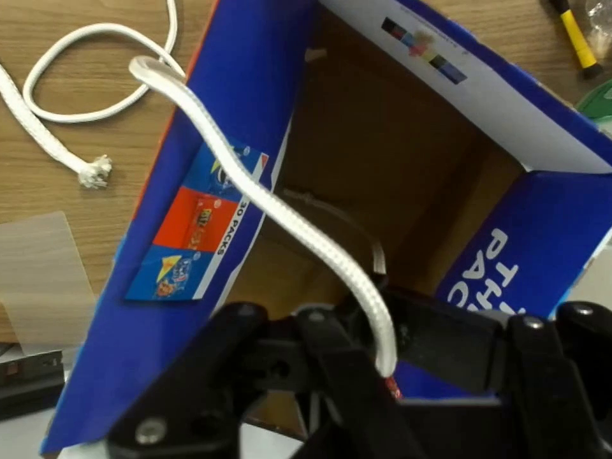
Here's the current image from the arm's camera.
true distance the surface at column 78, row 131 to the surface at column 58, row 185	55 mm
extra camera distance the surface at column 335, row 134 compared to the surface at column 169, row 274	187 mm
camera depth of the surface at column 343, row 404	89 mm
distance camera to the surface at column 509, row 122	199 mm
